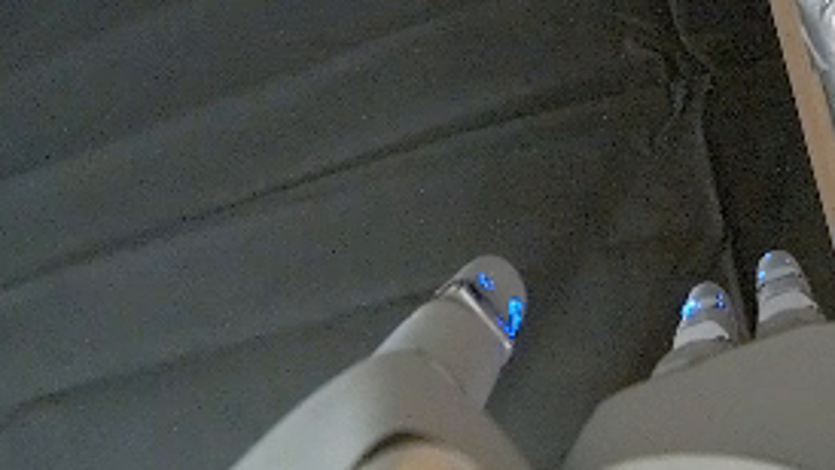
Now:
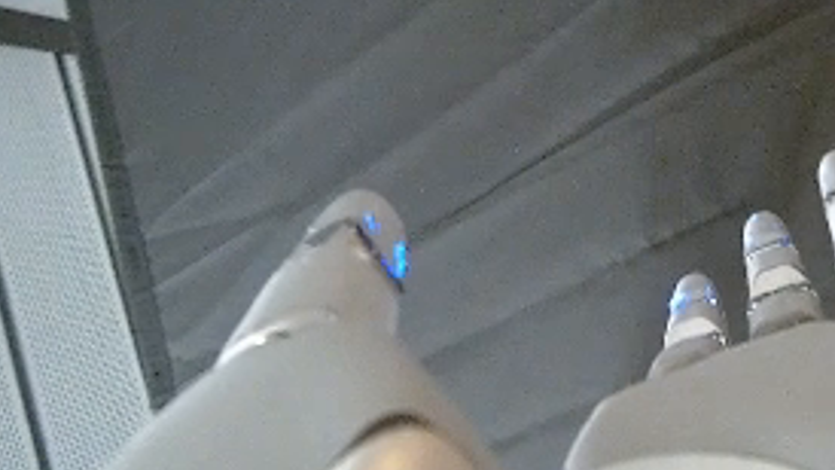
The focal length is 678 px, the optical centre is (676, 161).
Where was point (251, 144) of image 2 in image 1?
out of view
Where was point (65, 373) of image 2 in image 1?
out of view
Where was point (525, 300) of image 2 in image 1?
[253, 328]
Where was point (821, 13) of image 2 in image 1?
[625, 99]
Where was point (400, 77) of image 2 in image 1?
[174, 57]
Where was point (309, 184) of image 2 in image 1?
[33, 150]
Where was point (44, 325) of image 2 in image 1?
out of view
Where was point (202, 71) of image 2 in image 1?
out of view
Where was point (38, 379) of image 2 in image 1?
out of view
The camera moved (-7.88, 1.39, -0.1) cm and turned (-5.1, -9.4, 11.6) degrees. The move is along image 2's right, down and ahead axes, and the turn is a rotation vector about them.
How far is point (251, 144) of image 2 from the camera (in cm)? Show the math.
Same point in image 1: out of view, so can't triangulate
Depth by eye ≈ 65.3 cm
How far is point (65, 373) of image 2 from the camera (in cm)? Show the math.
Same point in image 1: out of view, so can't triangulate
Depth by eye ≈ 112.3 cm
